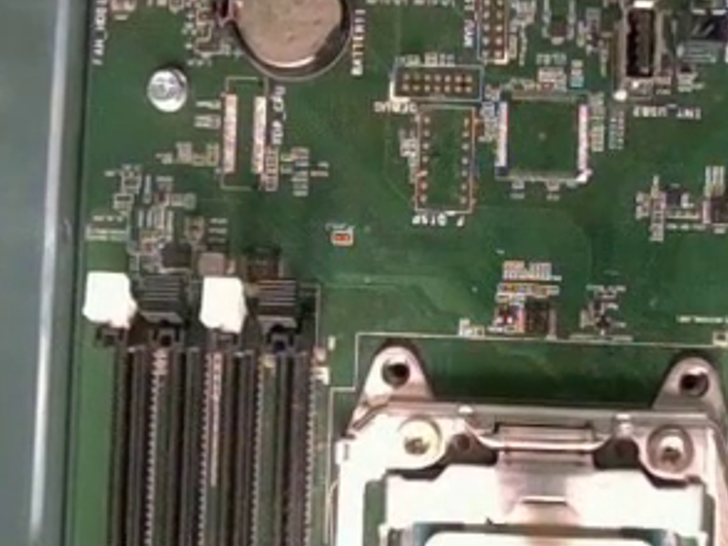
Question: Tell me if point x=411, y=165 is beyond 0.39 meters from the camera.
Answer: No.

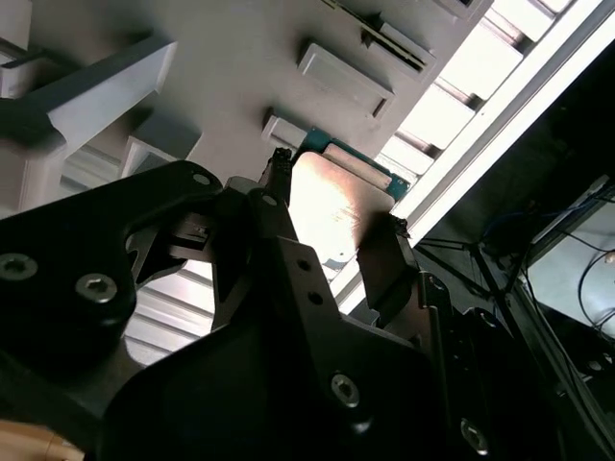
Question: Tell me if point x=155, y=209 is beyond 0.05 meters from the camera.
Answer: Yes.

